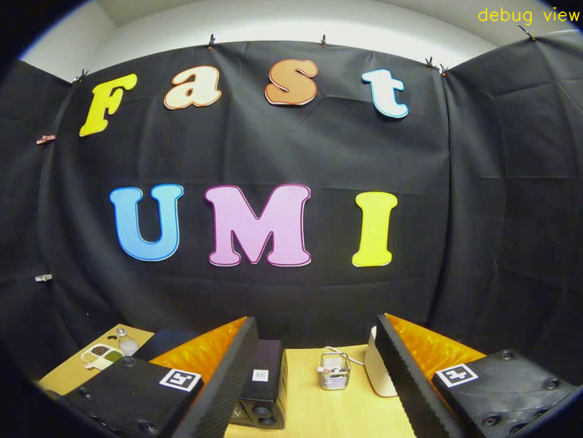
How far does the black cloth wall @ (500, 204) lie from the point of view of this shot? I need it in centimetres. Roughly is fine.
63cm
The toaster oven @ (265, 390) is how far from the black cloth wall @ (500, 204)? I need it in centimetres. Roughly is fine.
94cm
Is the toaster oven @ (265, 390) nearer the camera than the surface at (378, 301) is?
yes
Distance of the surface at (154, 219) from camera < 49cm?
no
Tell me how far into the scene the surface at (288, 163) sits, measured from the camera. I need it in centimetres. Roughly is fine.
79cm
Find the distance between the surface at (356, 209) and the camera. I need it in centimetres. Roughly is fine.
81cm
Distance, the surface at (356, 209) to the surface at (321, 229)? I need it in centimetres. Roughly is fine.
15cm
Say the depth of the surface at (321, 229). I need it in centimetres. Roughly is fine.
81cm
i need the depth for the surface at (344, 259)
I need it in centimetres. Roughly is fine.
81cm
